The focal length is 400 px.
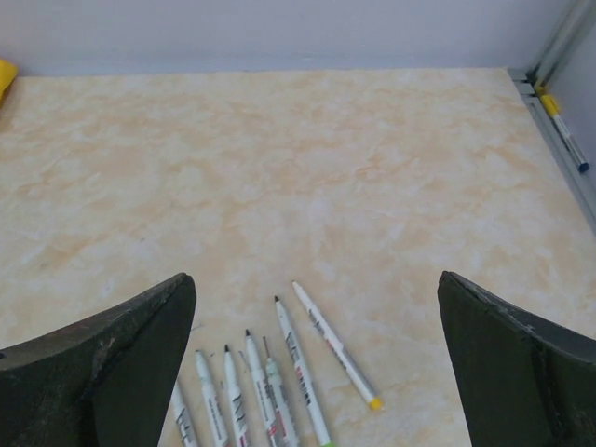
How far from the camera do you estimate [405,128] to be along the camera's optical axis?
19.09 inches

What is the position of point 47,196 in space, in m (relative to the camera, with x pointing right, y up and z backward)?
(-0.251, 0.027, -0.423)

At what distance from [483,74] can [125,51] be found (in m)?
0.475

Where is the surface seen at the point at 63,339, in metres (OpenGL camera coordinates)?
(-0.049, -0.024, -0.087)

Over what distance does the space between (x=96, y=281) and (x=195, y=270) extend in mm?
87

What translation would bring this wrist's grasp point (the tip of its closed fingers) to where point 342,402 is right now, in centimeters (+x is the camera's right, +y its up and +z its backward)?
(2.9, -12.3, -17.3)

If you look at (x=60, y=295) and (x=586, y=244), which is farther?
(x=586, y=244)

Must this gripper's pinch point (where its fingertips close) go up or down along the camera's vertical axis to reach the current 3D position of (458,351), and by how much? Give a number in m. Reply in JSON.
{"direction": "down", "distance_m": 0.019}

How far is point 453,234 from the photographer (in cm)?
40.7

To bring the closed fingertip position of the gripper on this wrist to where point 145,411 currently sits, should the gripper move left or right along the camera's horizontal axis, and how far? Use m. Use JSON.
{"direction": "left", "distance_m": 0.048}

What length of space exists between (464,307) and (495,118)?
1.507ft

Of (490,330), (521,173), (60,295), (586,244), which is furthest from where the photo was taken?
(521,173)

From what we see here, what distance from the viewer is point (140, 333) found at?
106 millimetres

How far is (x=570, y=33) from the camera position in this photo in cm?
49.5

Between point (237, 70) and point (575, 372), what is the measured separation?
21.27 inches

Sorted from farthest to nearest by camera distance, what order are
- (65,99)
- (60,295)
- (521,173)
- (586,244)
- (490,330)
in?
(65,99) → (521,173) → (586,244) → (60,295) → (490,330)

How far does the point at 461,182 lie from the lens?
0.444 metres

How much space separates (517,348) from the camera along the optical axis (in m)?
0.086

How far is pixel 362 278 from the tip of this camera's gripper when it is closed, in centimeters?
24.0

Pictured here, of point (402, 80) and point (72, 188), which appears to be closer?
point (72, 188)

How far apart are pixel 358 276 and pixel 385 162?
0.147 metres

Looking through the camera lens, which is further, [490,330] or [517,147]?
[517,147]

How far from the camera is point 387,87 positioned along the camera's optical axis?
52.3 centimetres

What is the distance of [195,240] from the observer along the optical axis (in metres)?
0.399

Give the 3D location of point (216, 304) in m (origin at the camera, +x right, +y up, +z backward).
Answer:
(-0.072, -0.073, -0.365)

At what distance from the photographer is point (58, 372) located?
0.074m

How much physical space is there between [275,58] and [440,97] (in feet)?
0.729
